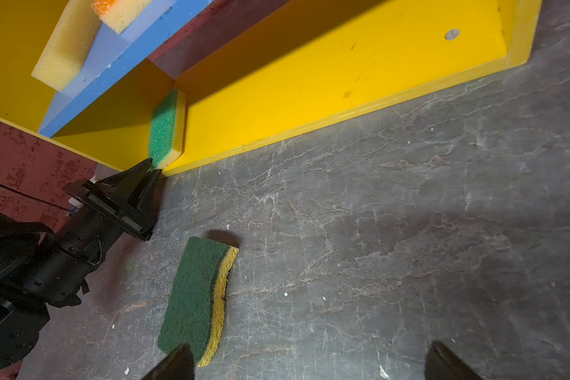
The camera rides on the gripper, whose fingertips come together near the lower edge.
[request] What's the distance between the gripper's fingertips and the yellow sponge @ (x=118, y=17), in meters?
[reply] 0.272
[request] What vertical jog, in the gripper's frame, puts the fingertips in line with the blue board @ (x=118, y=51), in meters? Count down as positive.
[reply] -0.110
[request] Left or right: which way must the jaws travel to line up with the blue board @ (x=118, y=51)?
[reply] left
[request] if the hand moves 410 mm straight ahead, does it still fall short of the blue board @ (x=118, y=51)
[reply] no
